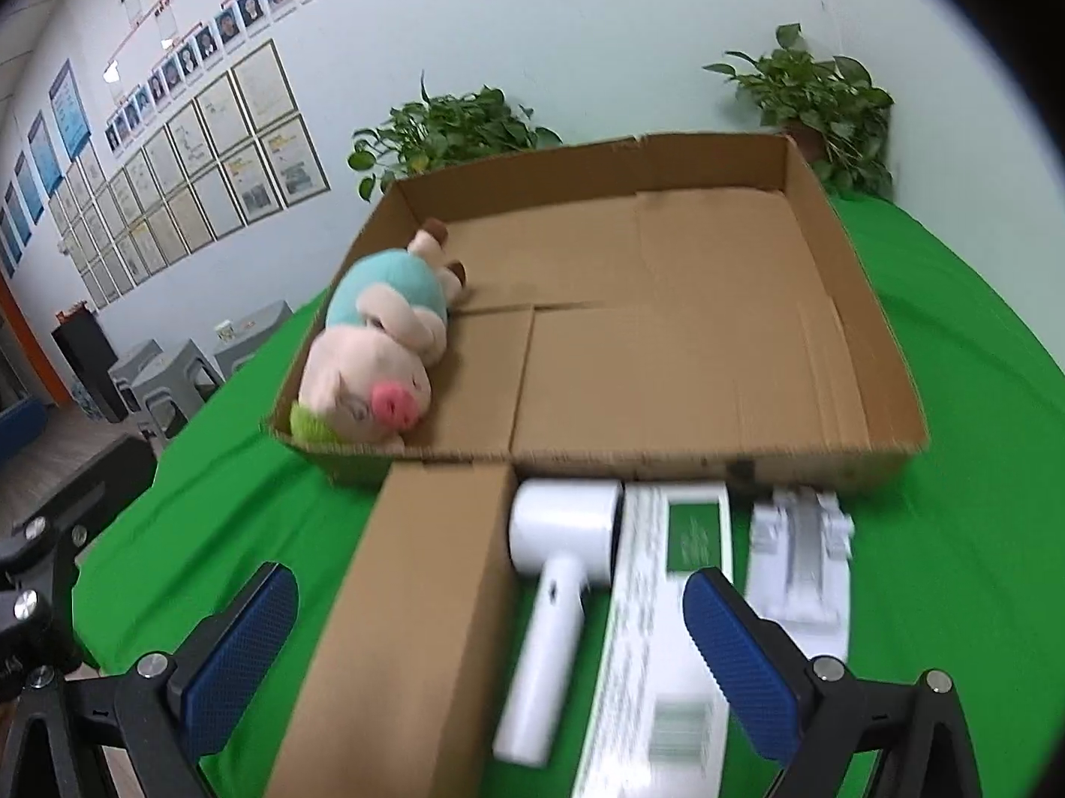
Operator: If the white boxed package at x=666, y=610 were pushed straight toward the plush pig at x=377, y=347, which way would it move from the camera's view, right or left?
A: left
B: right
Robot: A
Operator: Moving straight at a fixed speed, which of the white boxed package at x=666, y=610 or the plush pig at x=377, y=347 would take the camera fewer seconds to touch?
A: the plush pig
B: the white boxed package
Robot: B
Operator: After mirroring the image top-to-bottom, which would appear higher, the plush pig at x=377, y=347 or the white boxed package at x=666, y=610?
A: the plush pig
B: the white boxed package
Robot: B
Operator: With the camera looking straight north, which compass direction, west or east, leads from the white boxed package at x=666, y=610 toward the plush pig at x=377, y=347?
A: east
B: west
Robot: B
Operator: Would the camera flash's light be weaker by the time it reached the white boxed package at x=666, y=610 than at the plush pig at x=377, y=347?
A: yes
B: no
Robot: B
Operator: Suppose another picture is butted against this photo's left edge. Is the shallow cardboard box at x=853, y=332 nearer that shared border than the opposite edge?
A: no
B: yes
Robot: A
